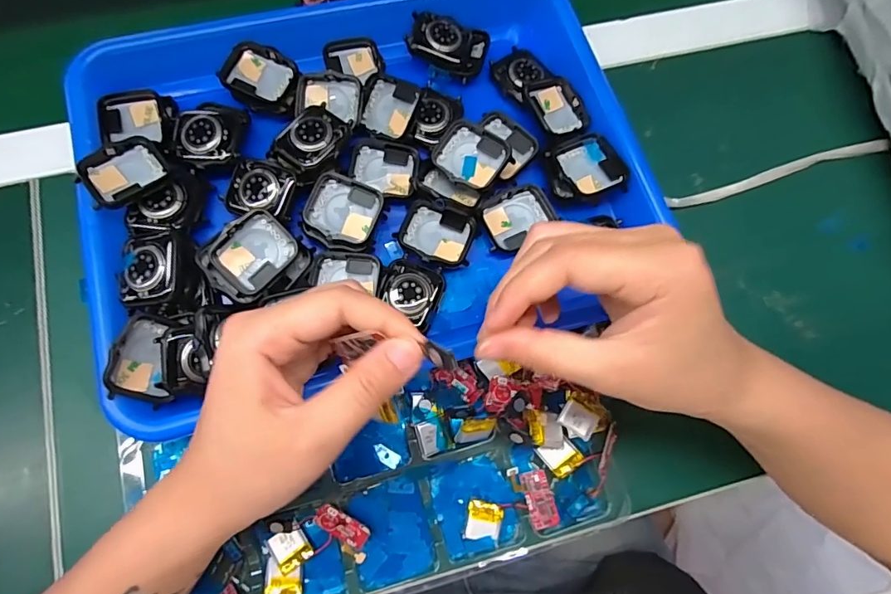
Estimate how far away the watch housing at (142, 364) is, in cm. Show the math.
Endpoints: (140, 315), (140, 399)
Real size ≈ 4.3 cm
Apparent size = 399 - 315 = 84 px
Focal length ≈ 470 px
Depth = focal length · real size / apparent size = 470 · 4.3 / 84 = 24.1 cm
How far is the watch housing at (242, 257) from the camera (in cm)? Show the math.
Endpoints: (214, 288), (281, 223)
Real size ≈ 5.1 cm
Apparent size = √((281 - 214)² + (288 - 223)²) = 93 px
Depth = focal length · real size / apparent size = 470 · 5.1 / 93 = 25.8 cm
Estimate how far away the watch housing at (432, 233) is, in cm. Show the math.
Endpoints: (404, 220), (471, 244)
Real size ≈ 4.3 cm
Apparent size = √((471 - 404)² + (244 - 220)²) = 71 px
Depth = focal length · real size / apparent size = 470 · 4.3 / 71 = 28.5 cm
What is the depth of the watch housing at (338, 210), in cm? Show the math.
Endpoints: (307, 199), (374, 229)
Real size ≈ 4.3 cm
Apparent size = √((374 - 307)² + (229 - 199)²) = 73 px
Depth = focal length · real size / apparent size = 470 · 4.3 / 73 = 27.7 cm
